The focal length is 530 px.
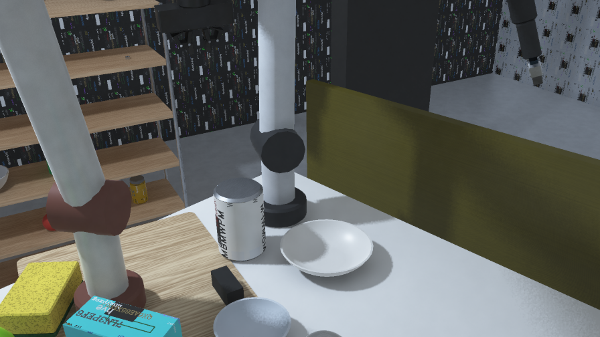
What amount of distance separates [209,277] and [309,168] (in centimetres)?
45.8

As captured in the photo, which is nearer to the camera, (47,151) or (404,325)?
(47,151)

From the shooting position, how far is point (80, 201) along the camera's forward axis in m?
0.615

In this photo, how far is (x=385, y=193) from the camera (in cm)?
104.2

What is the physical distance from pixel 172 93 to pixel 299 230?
4.282ft

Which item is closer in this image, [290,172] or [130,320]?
[130,320]

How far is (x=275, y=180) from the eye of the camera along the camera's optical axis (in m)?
0.878

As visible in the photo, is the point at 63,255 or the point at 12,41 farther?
the point at 63,255

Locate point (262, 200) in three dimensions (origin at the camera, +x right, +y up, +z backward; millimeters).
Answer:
(-56, -47, -793)

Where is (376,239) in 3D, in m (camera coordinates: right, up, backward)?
(0.123, -0.114, -0.866)

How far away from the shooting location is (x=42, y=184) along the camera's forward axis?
1985 millimetres

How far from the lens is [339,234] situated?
2.801 ft

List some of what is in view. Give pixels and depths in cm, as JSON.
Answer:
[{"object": "bowl", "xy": [326, 247], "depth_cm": 83.9}, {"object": "sponge", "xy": [40, 299], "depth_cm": 68.3}, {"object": "block", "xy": [226, 285], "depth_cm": 72.4}, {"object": "can", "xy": [240, 218], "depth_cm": 77.6}]

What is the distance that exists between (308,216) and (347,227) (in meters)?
0.100

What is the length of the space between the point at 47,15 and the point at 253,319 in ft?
1.408

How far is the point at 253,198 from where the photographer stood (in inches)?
30.40

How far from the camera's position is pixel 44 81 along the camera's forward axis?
525 millimetres

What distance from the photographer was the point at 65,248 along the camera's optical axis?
85.2cm
